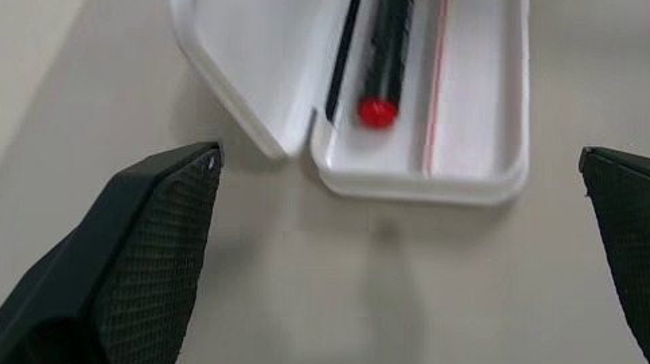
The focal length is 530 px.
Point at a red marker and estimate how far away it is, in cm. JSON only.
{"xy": [385, 75], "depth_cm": 20.7}
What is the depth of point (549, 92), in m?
0.213
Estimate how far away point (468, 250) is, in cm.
18.5
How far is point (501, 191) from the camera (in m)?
0.187
